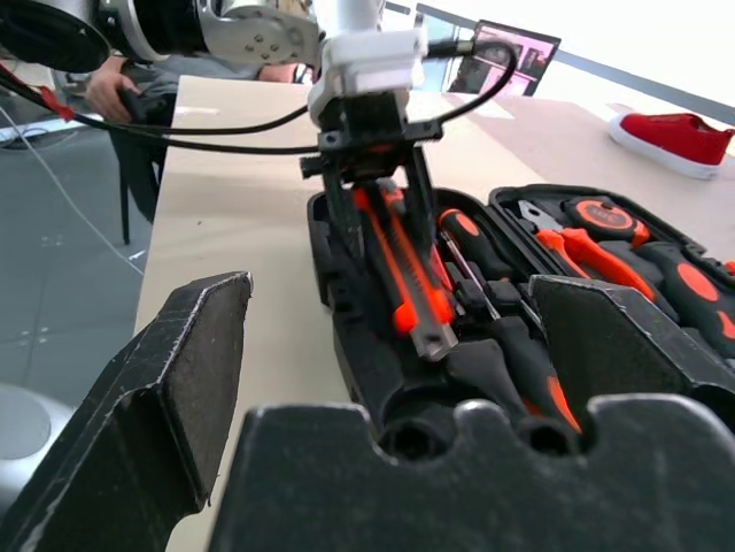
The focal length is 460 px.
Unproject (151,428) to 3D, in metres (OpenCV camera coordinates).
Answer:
(-0.028, 0.021, 0.059)

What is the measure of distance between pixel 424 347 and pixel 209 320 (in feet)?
0.46

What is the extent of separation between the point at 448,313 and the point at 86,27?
0.28 meters

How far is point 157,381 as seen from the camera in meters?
0.06

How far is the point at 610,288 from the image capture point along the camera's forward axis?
0.252 ft

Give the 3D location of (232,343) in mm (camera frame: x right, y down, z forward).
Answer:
(-25, 14, 88)

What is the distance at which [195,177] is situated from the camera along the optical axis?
0.38 meters

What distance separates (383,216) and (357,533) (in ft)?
0.77

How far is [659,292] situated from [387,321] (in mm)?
193

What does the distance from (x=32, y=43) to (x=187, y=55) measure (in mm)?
91

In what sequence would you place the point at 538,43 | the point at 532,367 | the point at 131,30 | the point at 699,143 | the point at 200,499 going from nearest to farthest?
1. the point at 200,499
2. the point at 532,367
3. the point at 131,30
4. the point at 699,143
5. the point at 538,43

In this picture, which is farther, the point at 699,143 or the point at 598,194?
the point at 699,143

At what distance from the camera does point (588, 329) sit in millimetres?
80

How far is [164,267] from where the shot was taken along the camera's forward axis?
11.14 inches

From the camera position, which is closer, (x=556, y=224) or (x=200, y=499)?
(x=200, y=499)

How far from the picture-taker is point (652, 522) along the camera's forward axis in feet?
0.13

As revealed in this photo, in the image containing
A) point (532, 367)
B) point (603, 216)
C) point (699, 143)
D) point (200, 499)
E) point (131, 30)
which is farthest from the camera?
point (699, 143)

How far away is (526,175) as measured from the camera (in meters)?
0.50

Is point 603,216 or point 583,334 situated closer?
point 583,334

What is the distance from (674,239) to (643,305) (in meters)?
0.34

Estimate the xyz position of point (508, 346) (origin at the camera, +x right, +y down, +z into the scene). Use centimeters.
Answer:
(7.4, 3.9, 23.0)

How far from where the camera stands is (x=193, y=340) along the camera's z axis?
0.222 ft

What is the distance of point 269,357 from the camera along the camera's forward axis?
0.772 feet
